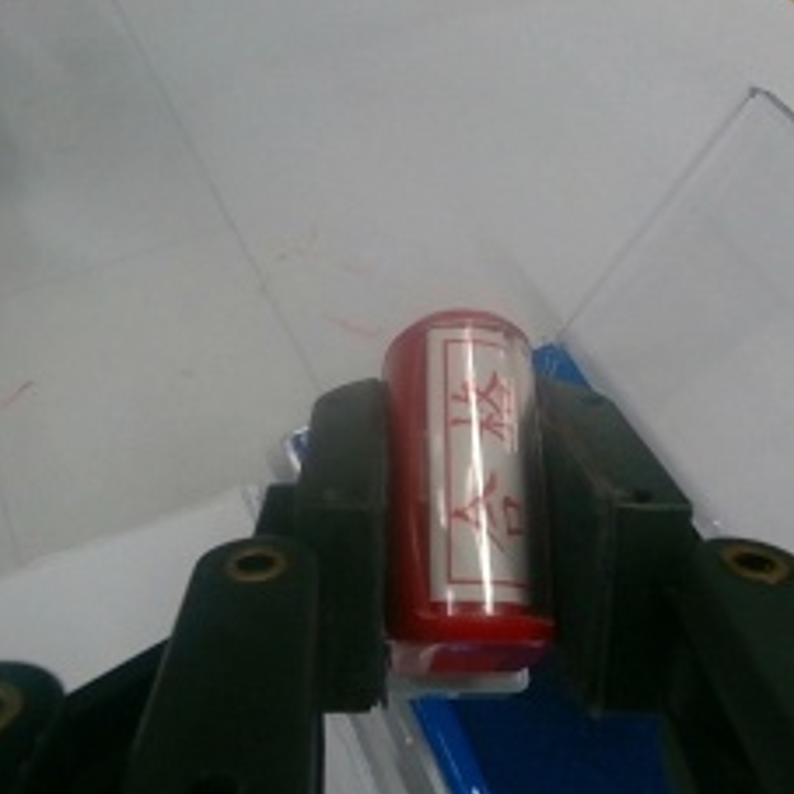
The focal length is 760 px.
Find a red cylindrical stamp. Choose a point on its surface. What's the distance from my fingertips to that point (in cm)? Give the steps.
Where the fingertips would meet: pixel (450, 445), depth ≈ 11.2 cm
Red cylindrical stamp: pixel (466, 617), depth ≈ 7.9 cm
Forward = object depth − fingertip depth = 7.9 − 11.2 = -3.3 cm
Right of the fingertips ≈ -0.1 cm
Down from the fingertips ≈ 1.6 cm
Distance = √(forward² + right² + down²) = √((-3.3)² + (-0.1)² + 1.6²) = 3.7 cm
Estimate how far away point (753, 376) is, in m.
0.238
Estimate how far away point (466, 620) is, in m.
0.079
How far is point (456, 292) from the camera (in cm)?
25.2
